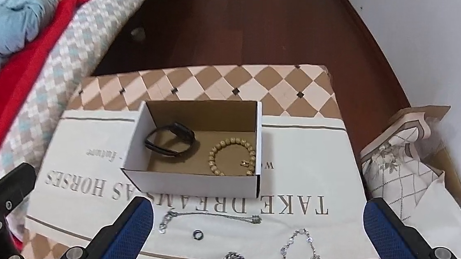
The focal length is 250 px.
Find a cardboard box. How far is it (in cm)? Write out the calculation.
Pixel: (214, 122)
Edge pixels: (190, 195), (193, 100)
Apparent size = sqrt((193 - 190)**2 + (195 - 100)**2) = 95 px
Real size ~ 13.9 cm
Distance = focal length * real size / apparent size = 250 * 13.9 / 95 = 36.6 cm
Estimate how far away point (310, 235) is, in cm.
31.6
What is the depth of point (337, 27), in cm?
149.3
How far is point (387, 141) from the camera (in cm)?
66.5
